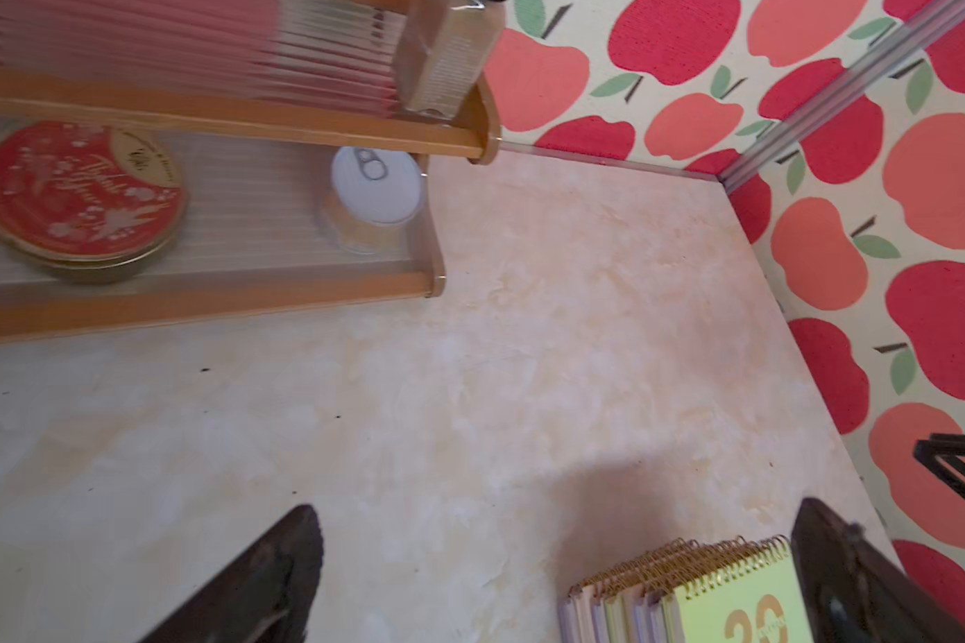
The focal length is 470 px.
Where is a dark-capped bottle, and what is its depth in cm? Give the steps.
Pixel: (456, 26)
Endpoints: (410, 6), (499, 38)
Apparent size = sqrt((499 - 410)^2 + (38 - 6)^2) = 95 px
Actual size: about 5.5 cm
Depth = focal length * actual size / apparent size = 470 * 5.5 / 95 = 27.2 cm
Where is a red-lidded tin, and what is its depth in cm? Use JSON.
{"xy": [80, 198], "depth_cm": 28.7}
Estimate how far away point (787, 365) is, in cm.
71.1
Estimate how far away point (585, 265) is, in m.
0.570
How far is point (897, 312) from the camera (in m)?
0.714
